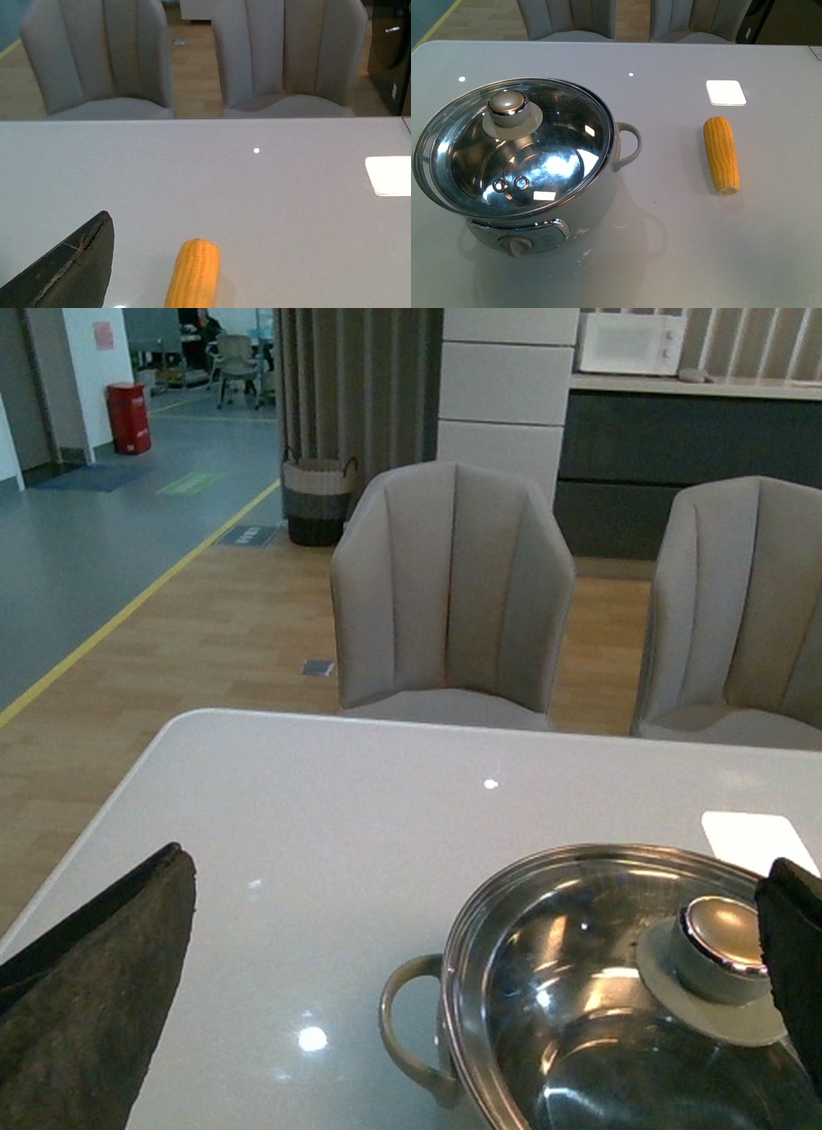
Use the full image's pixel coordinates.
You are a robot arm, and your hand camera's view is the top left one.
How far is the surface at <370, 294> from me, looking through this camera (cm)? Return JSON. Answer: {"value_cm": 47.5}
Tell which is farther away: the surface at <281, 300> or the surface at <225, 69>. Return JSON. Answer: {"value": "surface at <225, 69>"}
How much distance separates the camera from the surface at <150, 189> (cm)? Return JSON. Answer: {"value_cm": 67.9}
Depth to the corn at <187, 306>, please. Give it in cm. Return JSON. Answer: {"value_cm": 42.4}
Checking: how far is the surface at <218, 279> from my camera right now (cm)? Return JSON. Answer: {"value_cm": 50.7}
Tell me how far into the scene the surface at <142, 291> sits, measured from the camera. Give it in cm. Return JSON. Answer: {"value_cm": 50.0}
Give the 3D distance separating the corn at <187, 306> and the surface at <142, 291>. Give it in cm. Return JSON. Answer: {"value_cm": 9.6}
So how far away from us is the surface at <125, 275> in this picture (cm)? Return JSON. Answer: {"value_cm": 52.4}
